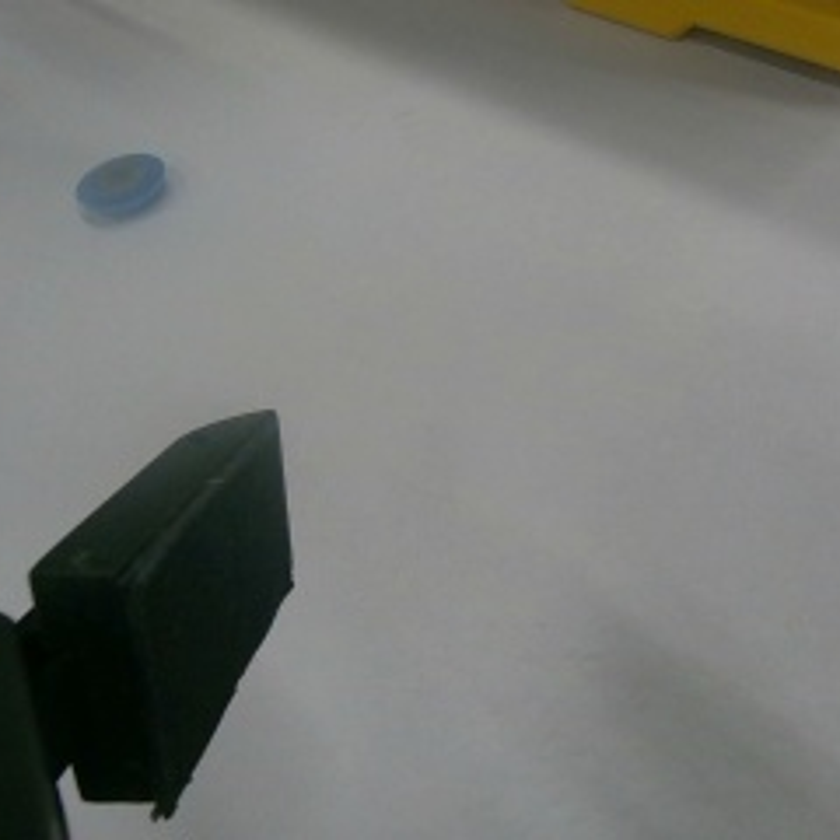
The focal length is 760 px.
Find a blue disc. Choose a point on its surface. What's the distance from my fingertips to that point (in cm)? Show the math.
Where the fingertips would meet: pixel (576, 463), depth ~ 11.2 cm
Blue disc: pixel (124, 183), depth ~ 24.9 cm
Forward = object depth - fingertip depth = 24.9 - 11.2 = 13.7 cm
Right of the fingertips ~ -13.8 cm
Down from the fingertips ~ -8.4 cm
Straight-line distance = sqrt(forward**2 + right**2 + down**2) = sqrt(13.7**2 + (-13.8)**2 + (-8.4)**2) = 21.2 cm
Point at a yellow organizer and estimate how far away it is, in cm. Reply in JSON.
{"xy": [810, 36], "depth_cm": 24.2}
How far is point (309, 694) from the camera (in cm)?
15.2
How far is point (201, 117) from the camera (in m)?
0.278
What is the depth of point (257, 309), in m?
0.217
